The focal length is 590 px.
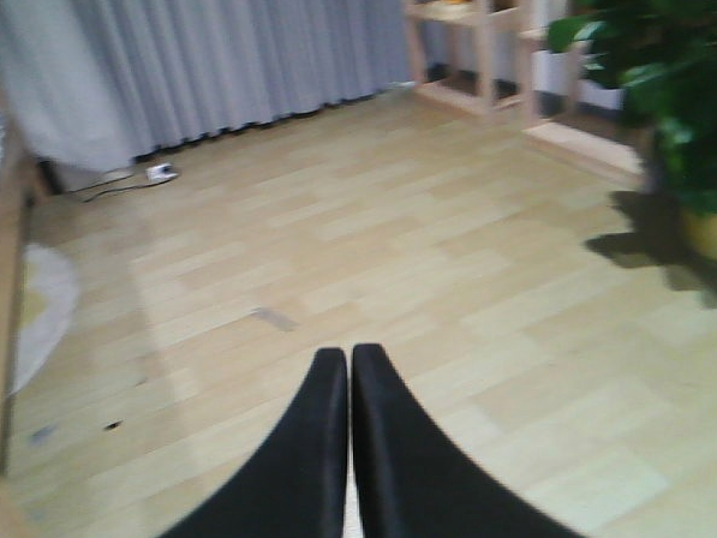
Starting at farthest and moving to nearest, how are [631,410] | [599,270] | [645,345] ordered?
[599,270] > [645,345] > [631,410]

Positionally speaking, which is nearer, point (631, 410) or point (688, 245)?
point (631, 410)

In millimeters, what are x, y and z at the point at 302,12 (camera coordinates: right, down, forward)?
(-291, -1324, 3026)

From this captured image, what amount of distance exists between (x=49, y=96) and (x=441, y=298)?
2.034 m

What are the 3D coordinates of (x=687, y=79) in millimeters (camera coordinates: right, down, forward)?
(724, -418, 1327)

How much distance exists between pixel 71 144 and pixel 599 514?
2.518 meters

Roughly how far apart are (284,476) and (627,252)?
1.867 m

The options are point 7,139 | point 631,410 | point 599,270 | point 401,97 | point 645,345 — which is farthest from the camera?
point 401,97

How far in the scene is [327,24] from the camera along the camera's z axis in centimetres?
310.7

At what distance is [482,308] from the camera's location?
148.7 cm

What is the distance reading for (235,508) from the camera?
0.068m

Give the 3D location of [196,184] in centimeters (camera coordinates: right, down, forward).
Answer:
(-73.5, -38.4, 268.1)

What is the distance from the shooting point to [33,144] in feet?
8.506

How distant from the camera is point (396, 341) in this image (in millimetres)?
1433

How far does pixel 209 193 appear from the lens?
2.564 meters

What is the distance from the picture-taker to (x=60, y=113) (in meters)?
2.599

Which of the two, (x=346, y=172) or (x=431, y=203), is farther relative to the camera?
(x=346, y=172)

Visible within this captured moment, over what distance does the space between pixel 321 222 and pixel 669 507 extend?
4.647 feet

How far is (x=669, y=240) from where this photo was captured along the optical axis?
5.872 feet

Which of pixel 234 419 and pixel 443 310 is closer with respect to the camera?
pixel 234 419

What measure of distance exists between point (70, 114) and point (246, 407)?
1.938 m

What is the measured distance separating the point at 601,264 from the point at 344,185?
1075 mm

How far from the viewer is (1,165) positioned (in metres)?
1.934
